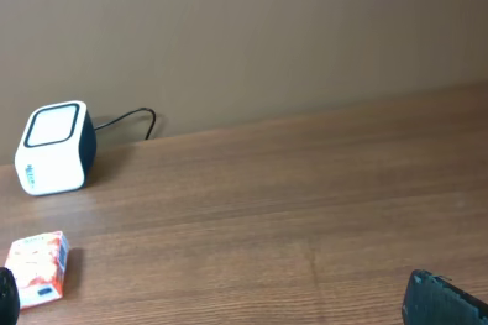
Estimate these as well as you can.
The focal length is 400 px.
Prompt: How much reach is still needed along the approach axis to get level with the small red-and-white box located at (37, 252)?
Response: Approximately 22.8 cm.

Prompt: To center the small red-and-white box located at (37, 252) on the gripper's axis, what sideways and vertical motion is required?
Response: It's 16.7 cm to the left and 18.3 cm down in the gripper's frame.

